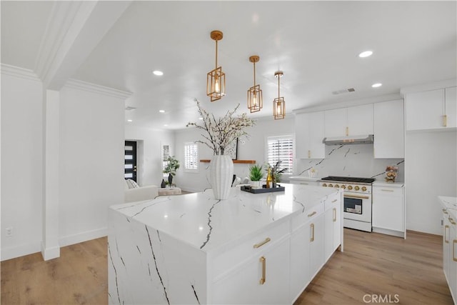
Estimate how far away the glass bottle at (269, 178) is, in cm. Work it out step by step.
Endpoints: (268, 167), (268, 188)
True size ≈ 24.9 cm
Apparent size = 188 - 167 = 21 px
Focal length ≈ 220 px
Depth = focal length * true size / apparent size = 220 * 24.9 / 21 = 260.9 cm
